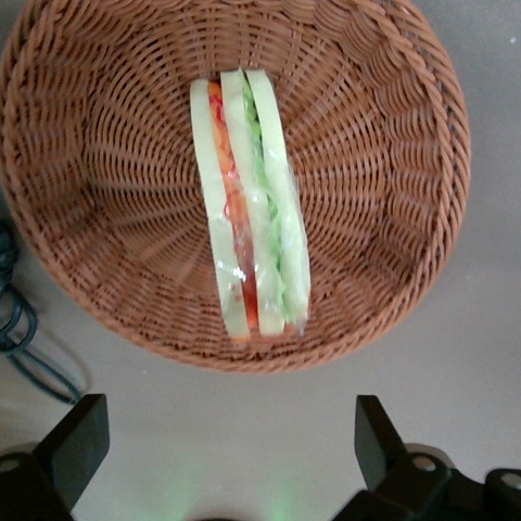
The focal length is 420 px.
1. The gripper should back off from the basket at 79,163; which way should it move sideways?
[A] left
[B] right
B
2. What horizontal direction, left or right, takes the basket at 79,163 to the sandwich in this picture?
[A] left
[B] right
B
